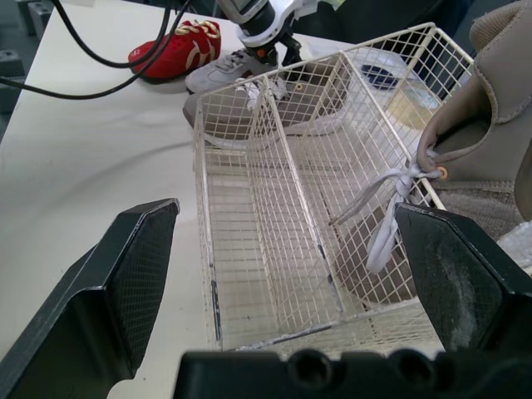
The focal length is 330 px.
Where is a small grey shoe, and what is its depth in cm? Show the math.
Position in the image: (222, 71)
Edge pixels: (185, 83), (256, 59)
Apparent size = √((256 − 185)² + (83 − 59)²) = 75 px
Actual size ≈ 10.7 cm
Depth = focal length × actual size / apparent size = 330 × 10.7 / 75 = 47.1 cm
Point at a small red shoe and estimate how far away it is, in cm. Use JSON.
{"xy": [193, 47], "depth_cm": 49.3}
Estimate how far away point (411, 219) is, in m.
0.09
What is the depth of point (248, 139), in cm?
41.2
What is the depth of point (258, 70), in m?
0.47
